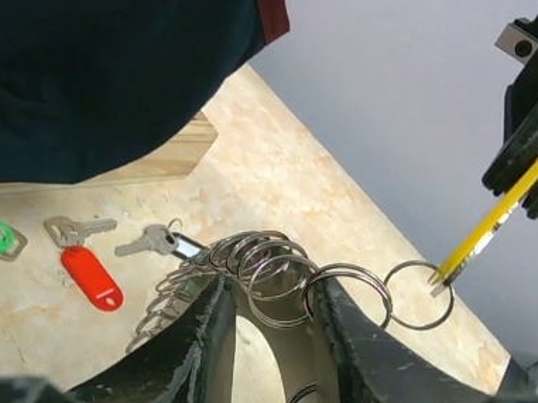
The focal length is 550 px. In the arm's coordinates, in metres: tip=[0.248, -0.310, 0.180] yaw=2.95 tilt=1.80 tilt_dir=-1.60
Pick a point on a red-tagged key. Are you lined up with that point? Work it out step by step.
Red-tagged key: at (84, 266)
Where the gripper would land if it went straight down: (256, 306)
Gap right in the image ≈ -0.033 m
Gap up in the image ≈ 0.144 m
Image right, in the arm's axes = (cos(yaw), sin(yaw)) = (cos(2.95), sin(2.95)) = (-0.982, 0.190)
Image up, in the arm's axes = (-sin(yaw), cos(yaw)) = (-0.190, -0.982)
Move = gap right * image right + gap up * image up = -0.033 * (-0.982, 0.190) + 0.144 * (-0.190, -0.982) = (0.005, -0.148) m
Goal = tip + move = (0.248, -0.310) + (0.005, -0.148) = (0.253, -0.458) m
Distance to move = sqrt(0.005^2 + (-0.148)^2) = 0.148 m
Lined up (within 0.02 m)? 0.148 >= 0.02, so no
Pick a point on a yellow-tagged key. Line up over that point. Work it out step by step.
Yellow-tagged key: at (448, 270)
Where the gripper would land if it went straight down: (256, 306)
Gap right in the image ≈ 0.026 m
Gap up in the image ≈ -0.012 m, after correcting for the viewing angle (in raw pixels, the point is above the landing spot)
Image right, in the arm's axes = (cos(yaw), sin(yaw)) = (cos(2.95), sin(2.95)) = (-0.982, 0.190)
Image up, in the arm's axes = (-sin(yaw), cos(yaw)) = (-0.190, -0.982)
Move = gap right * image right + gap up * image up = 0.026 * (-0.982, 0.190) + (-0.012) * (-0.190, -0.982) = (-0.023, 0.017) m
Goal = tip + move = (0.248, -0.310) + (-0.023, 0.017) = (0.225, -0.293) m
Distance to move = sqrt((-0.023)^2 + 0.017^2) = 0.029 m
Already lined up (within 0.02 m)? 0.029 >= 0.02, so no
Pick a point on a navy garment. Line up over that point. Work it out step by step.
Navy garment: at (20, 26)
Where the gripper would land if it went straight down: (256, 306)
Gap right in the image ≈ -0.117 m
Gap up in the image ≈ 0.153 m
Image right, in the arm's axes = (cos(yaw), sin(yaw)) = (cos(2.95), sin(2.95)) = (-0.982, 0.190)
Image up, in the arm's axes = (-sin(yaw), cos(yaw)) = (-0.190, -0.982)
Move = gap right * image right + gap up * image up = -0.117 * (-0.982, 0.190) + 0.153 * (-0.190, -0.982) = (0.086, -0.172) m
Goal = tip + move = (0.248, -0.310) + (0.086, -0.172) = (0.334, -0.482) m
Distance to move = sqrt(0.086^2 + (-0.172)^2) = 0.192 m
Already lined up (within 0.02 m)? 0.192 >= 0.02, so no
